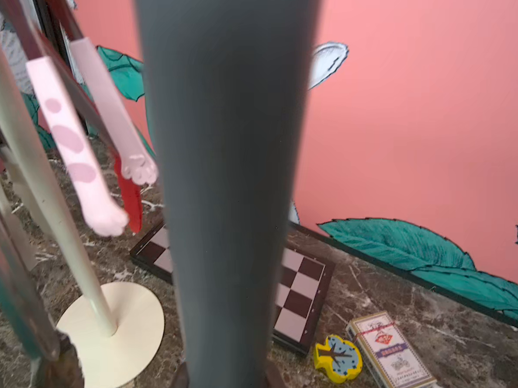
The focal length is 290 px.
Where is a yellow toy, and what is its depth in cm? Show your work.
Location: (337, 358)
Opposite edges: (325, 373), (351, 342)
Apparent size = √((351 - 325)² + (373 - 342)²) = 40 px
Actual size ≈ 5.0 cm
Distance from the camera = focal length · actual size / apparent size = 290 · 5.0 / 40 = 36.2 cm
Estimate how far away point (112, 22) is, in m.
0.578
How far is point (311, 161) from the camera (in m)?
0.508
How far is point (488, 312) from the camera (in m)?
0.444
